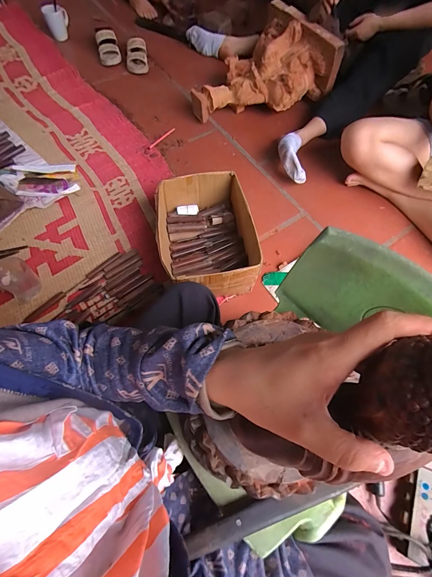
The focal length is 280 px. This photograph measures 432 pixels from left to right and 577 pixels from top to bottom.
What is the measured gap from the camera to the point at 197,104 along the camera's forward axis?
103.4 centimetres

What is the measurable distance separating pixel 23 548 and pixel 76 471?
1.88 inches

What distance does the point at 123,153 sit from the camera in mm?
1047

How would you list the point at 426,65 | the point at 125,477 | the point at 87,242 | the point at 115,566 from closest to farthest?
the point at 115,566 < the point at 125,477 < the point at 87,242 < the point at 426,65

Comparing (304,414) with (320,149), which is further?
(320,149)

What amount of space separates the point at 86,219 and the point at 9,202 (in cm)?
21.6

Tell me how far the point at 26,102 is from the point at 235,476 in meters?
1.390

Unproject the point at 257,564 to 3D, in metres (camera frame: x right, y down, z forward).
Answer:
(0.059, 0.389, 0.386)

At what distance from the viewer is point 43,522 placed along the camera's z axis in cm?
17.7

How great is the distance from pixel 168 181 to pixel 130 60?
30.02 inches

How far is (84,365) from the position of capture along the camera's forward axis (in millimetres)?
287

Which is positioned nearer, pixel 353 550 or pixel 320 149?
pixel 353 550

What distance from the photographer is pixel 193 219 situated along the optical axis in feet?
2.830

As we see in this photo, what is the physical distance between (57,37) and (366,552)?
190.1 cm

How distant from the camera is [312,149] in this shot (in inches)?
42.80

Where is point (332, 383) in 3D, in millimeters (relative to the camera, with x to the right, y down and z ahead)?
(69, 56, 165)

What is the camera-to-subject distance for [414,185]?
886 millimetres

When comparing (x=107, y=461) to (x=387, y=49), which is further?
(x=387, y=49)

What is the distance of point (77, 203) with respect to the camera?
35.86 inches

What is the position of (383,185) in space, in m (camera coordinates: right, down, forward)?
(0.541, -0.331, 0.921)

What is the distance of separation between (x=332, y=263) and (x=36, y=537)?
369 millimetres

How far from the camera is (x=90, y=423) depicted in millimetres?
243

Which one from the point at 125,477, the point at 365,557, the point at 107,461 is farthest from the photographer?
the point at 365,557
